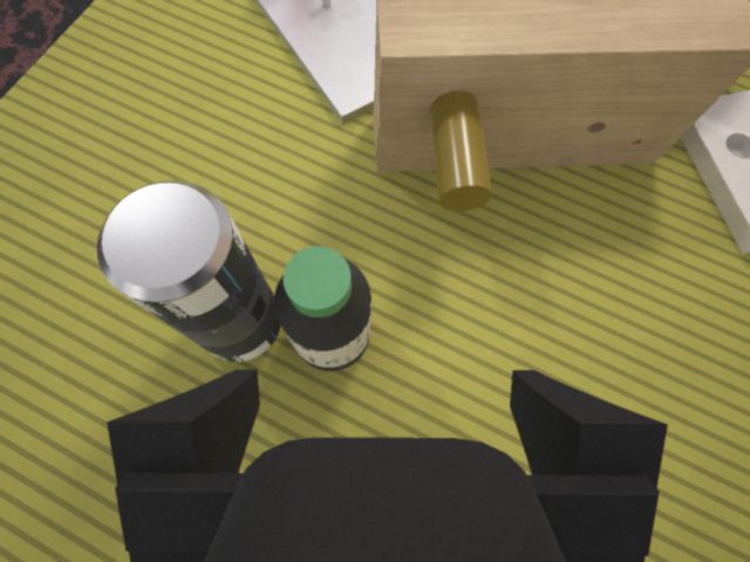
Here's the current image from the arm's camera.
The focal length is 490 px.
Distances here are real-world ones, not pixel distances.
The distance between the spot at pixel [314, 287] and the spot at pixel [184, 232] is 58 mm.
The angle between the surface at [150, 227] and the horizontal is 0 deg.
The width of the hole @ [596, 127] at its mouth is 11 mm.
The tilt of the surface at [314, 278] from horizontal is 0 deg.
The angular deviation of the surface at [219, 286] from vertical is 0 deg.
